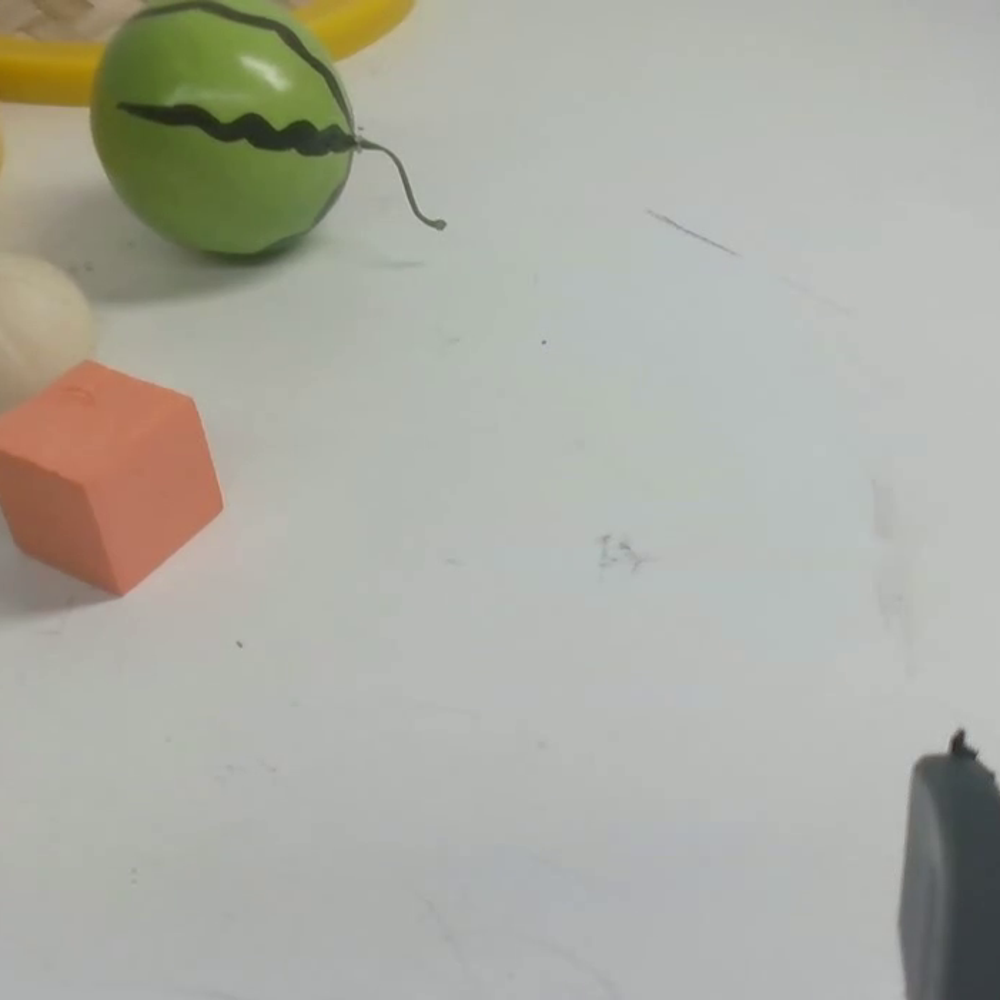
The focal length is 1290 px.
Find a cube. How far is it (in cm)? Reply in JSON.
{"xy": [96, 461], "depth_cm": 28.3}
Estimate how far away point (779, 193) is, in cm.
42.6
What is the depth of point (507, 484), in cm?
32.4
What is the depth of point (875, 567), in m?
0.30
